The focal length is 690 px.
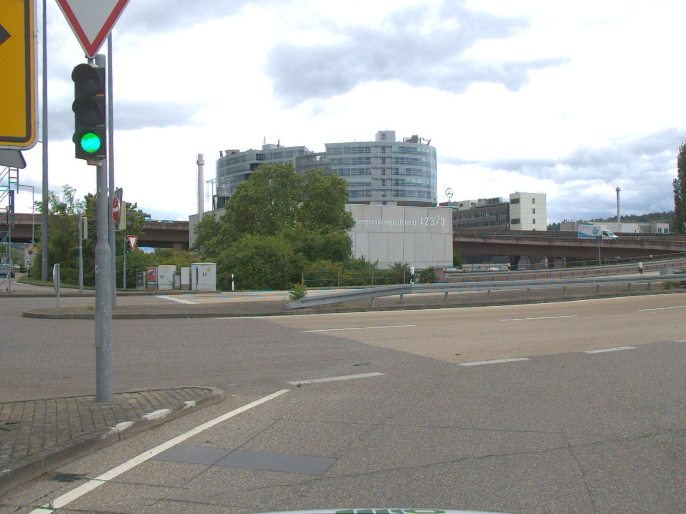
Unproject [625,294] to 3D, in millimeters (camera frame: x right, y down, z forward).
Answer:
(11599, 1448, 28246)

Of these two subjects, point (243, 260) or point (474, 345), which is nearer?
point (474, 345)

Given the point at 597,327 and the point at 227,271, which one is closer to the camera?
the point at 597,327

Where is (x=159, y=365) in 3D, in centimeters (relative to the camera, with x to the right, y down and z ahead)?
(-288, 162, 1091)

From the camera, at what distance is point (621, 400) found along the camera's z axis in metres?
7.93

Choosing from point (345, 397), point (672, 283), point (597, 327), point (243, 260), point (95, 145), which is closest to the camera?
point (95, 145)

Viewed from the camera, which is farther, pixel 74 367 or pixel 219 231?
pixel 219 231

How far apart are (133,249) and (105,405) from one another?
1718 inches

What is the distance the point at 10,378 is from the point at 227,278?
37.6 m

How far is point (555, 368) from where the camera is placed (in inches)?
410

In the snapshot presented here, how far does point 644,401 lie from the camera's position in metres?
7.79

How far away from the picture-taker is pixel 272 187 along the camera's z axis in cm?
7766

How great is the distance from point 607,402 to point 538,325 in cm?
962

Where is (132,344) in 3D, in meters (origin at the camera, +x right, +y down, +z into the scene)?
(-4.10, 1.61, 13.55)

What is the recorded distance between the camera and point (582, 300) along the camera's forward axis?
26.4 m

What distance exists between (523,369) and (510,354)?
1689 millimetres

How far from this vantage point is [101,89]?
6970 millimetres

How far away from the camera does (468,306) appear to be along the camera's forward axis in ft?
78.1

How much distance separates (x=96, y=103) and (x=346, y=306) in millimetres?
15818

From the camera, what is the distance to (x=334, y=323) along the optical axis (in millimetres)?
17755

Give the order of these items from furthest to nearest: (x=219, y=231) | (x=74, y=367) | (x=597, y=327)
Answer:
(x=219, y=231), (x=597, y=327), (x=74, y=367)

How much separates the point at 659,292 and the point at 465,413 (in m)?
25.3

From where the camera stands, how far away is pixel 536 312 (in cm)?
2150
